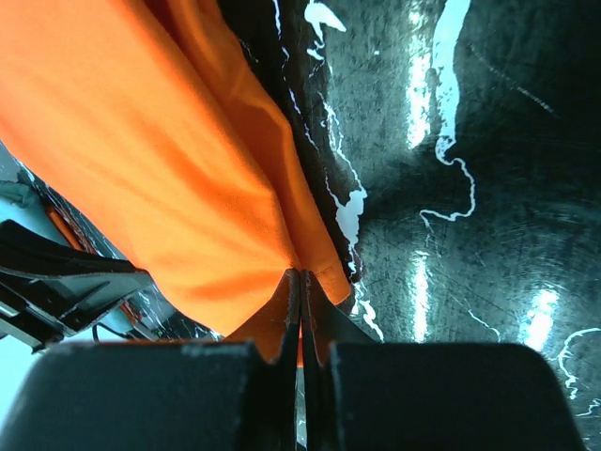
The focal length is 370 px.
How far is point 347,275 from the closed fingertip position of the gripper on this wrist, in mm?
29

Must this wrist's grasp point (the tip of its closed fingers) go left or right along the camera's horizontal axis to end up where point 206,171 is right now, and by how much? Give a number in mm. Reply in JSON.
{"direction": "left", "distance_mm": 36}

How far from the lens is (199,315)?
0.736 feet

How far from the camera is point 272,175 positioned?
0.135m

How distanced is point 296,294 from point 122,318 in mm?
585

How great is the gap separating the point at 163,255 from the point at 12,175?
0.474m

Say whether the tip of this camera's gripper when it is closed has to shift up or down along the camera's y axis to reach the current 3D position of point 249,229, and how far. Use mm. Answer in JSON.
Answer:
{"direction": "up", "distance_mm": 19}

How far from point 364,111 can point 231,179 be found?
0.054m

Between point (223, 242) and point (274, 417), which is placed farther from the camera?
point (223, 242)

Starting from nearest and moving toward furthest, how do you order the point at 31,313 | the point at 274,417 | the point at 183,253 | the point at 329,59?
the point at 274,417
the point at 329,59
the point at 183,253
the point at 31,313

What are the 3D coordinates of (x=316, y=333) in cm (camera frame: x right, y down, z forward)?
(0.3, 2.3, 8.3)

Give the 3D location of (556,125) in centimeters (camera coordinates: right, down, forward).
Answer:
(5.8, -2.4, 8.4)

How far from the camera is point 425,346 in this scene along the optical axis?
0.110 ft

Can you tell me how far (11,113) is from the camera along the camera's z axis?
0.652 feet

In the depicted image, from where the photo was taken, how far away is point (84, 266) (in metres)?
0.302

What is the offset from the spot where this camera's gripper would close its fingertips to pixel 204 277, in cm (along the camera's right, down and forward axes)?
(-5.1, 0.6, 4.4)

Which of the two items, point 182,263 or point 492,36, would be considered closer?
point 492,36

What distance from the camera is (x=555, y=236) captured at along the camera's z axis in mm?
99

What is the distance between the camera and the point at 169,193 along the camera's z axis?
160 millimetres

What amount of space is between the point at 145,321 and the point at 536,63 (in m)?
0.607

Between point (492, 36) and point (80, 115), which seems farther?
point (80, 115)

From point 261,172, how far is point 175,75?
4.1 centimetres

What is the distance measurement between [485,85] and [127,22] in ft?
0.346

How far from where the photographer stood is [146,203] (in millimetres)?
179

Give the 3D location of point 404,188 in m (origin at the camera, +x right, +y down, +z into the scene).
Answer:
(0.033, -0.013, 0.120)

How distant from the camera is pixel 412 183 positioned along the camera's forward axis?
0.385ft

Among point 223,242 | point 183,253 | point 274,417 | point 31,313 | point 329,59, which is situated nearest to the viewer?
point 274,417
